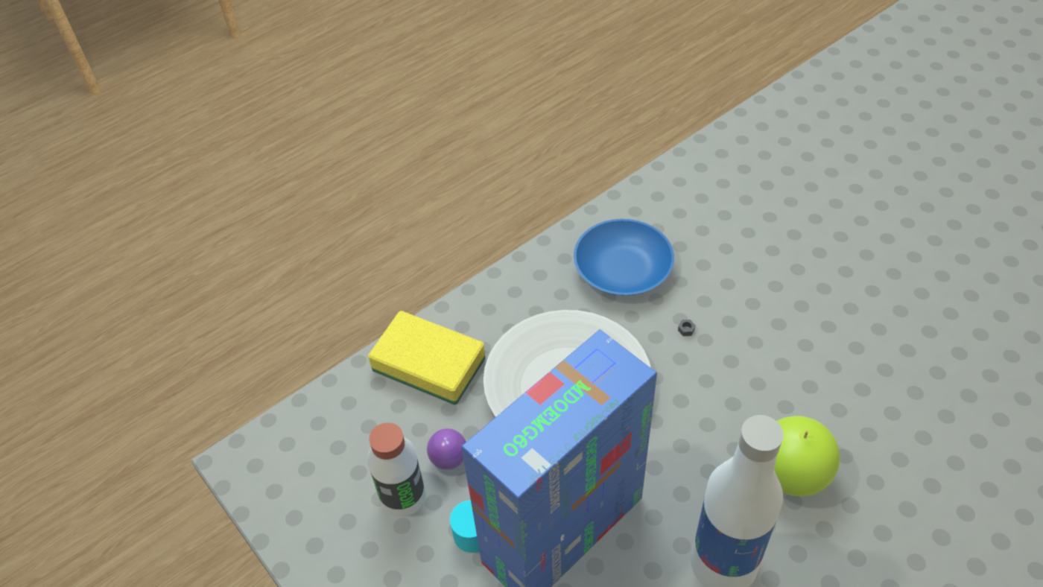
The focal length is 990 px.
(1) Who's closer to the camera, the bowl @ (x=623, y=256) or point (x=588, y=172)?
Solution: The bowl @ (x=623, y=256).
(2) Of the two, the ball @ (x=445, y=448) and point (x=214, y=190), which one is farther back?
Solution: Point (x=214, y=190).
(3) If I'm looking through this camera, how far away is the bottle @ (x=740, y=509) in cm?
Solution: 76.6 cm.
